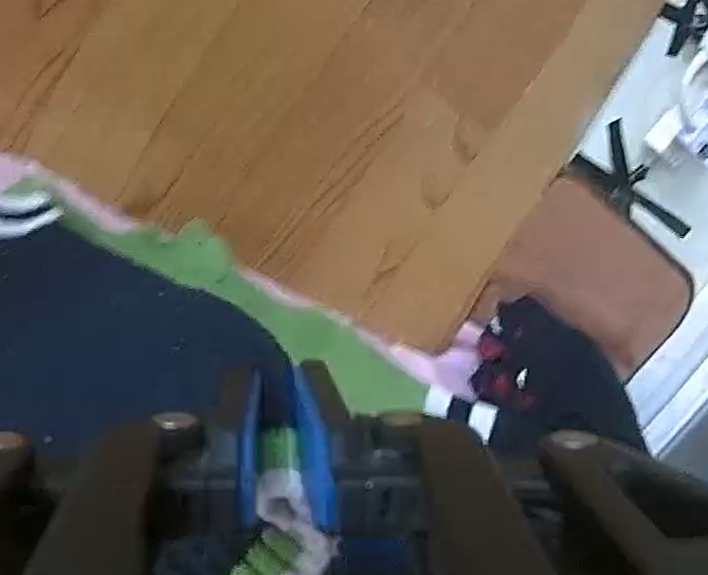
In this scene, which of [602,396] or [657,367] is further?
[657,367]

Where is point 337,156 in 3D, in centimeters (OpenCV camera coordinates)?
(-1.4, -11.0, 65.6)

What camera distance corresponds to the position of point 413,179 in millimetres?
692

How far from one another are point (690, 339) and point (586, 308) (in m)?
0.201

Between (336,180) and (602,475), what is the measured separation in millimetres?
593

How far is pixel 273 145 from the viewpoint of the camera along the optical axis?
632 millimetres

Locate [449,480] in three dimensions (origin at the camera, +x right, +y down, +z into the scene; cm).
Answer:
(1.1, 2.2, 8.8)

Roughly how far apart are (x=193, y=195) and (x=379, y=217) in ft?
0.557

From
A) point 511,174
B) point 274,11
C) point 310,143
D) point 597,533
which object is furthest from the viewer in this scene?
point 511,174

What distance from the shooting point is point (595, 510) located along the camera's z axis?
0.080 metres

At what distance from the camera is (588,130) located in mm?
728

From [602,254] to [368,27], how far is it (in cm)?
37.4

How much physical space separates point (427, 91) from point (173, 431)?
0.586 meters

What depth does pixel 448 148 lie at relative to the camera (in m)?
0.687

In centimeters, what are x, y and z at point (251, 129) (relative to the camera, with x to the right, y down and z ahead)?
(-8.2, -12.6, 61.8)

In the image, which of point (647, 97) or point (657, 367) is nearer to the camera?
point (647, 97)

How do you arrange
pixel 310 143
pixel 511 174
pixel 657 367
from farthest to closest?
pixel 657 367
pixel 511 174
pixel 310 143

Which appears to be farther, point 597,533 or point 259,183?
point 259,183

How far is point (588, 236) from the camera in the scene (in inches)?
31.16

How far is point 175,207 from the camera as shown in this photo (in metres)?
0.631

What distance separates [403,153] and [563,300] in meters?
0.268

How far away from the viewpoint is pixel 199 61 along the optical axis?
57.4cm

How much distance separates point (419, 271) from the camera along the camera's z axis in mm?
745
